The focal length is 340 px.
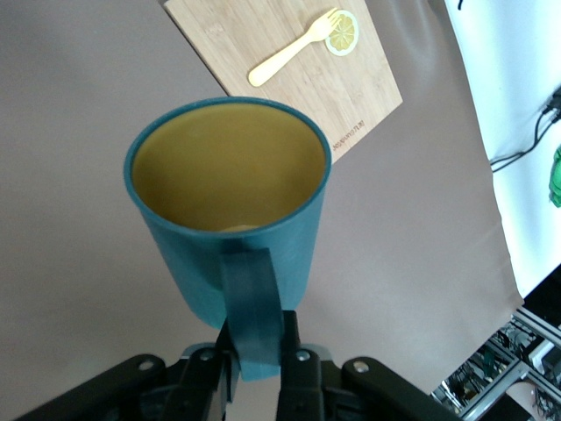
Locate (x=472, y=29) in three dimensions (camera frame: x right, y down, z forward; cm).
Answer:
(34.5, -33.6, 61.2)

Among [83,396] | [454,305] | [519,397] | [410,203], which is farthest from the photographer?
[519,397]

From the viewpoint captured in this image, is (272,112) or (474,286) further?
(474,286)

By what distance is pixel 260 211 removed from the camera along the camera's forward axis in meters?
0.204

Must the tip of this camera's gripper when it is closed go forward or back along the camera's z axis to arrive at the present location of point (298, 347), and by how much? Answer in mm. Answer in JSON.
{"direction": "back", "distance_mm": 40}

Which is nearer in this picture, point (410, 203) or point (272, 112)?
point (272, 112)

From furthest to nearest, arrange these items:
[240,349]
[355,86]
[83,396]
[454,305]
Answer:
1. [454,305]
2. [355,86]
3. [240,349]
4. [83,396]

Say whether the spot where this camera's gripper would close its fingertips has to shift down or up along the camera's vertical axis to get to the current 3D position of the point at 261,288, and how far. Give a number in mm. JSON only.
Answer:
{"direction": "up", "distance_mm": 39}

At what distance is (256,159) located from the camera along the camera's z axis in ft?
0.585

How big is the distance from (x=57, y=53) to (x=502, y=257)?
1173 mm

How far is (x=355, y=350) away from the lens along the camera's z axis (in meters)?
0.896

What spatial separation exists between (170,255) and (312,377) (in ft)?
0.218

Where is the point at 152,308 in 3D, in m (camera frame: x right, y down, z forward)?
(-0.220, 0.159, 0.571)

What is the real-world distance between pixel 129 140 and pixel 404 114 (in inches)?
18.49

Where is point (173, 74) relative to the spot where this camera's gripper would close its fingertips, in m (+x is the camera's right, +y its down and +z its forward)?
(-0.130, -0.243, 0.271)

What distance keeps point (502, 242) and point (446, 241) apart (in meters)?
0.262

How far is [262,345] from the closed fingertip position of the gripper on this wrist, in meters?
0.051

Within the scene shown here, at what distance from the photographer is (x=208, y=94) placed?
0.464 m

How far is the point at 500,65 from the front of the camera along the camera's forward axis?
68.6cm

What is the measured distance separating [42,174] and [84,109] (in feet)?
0.320

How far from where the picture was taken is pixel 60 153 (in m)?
0.418

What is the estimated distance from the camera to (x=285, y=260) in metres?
0.130

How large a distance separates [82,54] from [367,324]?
0.804 meters

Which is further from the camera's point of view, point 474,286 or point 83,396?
point 474,286

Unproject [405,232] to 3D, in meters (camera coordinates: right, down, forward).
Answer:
(0.280, 0.043, 0.777)

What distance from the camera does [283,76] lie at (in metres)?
0.482

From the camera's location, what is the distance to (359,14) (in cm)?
49.0
